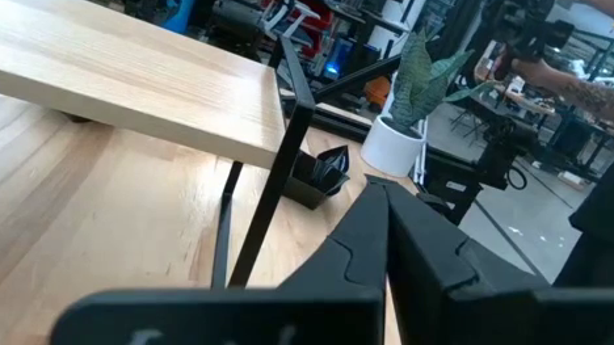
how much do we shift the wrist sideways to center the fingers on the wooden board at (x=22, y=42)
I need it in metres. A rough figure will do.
0.19 m left
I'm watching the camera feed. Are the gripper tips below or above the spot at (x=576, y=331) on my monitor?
above
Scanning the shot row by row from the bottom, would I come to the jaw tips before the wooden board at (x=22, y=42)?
yes
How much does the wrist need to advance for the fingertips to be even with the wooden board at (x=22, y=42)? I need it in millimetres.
around 138 mm
